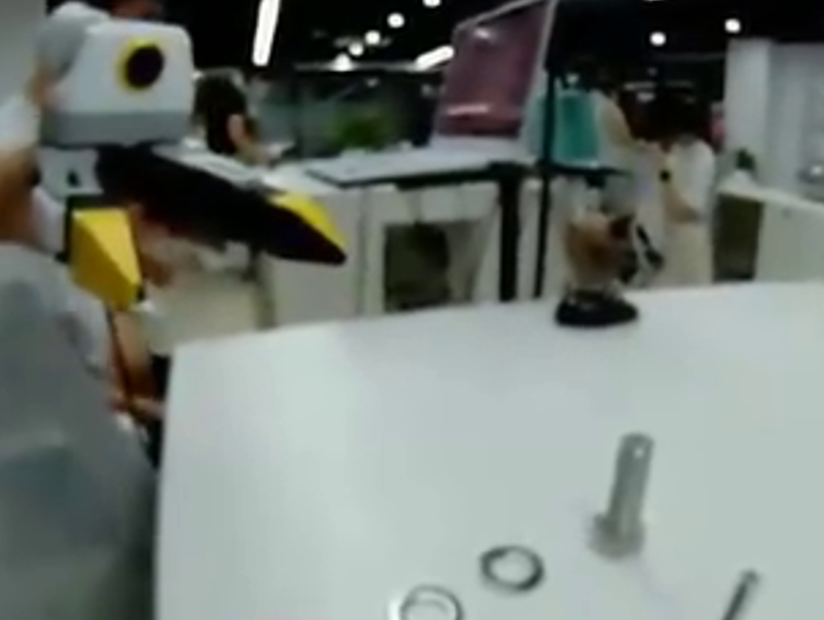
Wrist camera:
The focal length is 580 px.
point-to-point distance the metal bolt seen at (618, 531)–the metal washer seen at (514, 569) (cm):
6.0
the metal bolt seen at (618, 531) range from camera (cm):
29.5
